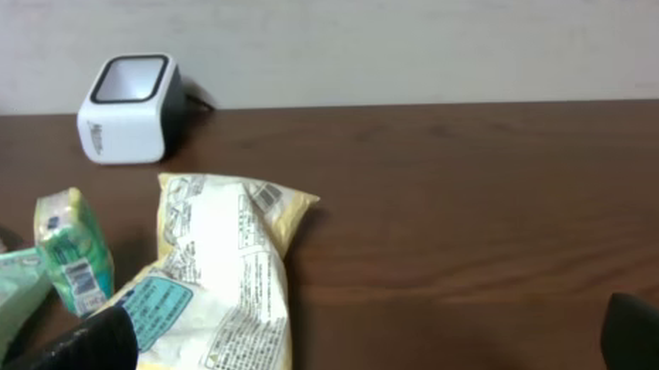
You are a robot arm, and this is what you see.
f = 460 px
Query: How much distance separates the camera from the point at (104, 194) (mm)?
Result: Roughly 460 millimeters.
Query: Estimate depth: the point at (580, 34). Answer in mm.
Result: Roughly 543 millimeters.
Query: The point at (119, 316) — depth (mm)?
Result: Roughly 94 millimeters.
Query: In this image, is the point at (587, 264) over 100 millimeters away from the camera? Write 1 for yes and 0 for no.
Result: 1
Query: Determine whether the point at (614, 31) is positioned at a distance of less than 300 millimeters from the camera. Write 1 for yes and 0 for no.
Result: 0
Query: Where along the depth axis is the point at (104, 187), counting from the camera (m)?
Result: Roughly 0.473 meters.
